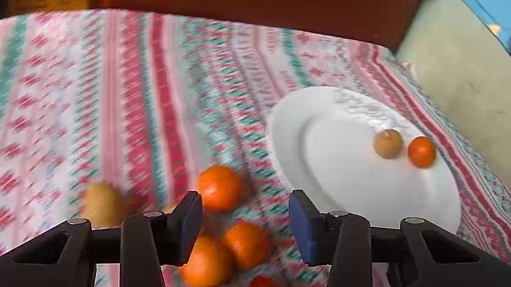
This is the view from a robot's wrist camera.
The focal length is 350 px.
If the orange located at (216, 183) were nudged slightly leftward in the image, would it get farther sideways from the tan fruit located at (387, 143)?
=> yes
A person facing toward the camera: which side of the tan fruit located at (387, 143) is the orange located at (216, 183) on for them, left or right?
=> right
